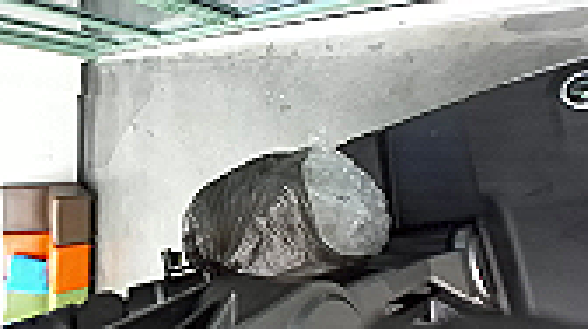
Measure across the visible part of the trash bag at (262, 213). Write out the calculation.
Physical span ≈ 34.2 cm
Edge pixels: (187, 213), (383, 213)
Span in pixels = 383 - 187 = 196 px
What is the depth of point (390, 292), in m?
0.369
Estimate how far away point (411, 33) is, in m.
0.907
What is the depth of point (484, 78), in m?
0.779
